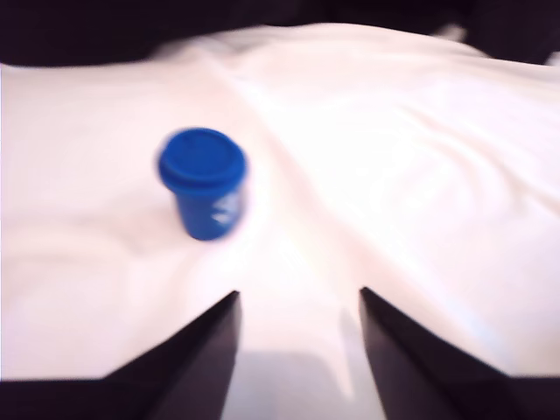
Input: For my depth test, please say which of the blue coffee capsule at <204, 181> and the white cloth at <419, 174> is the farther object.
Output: The white cloth, I'd say.
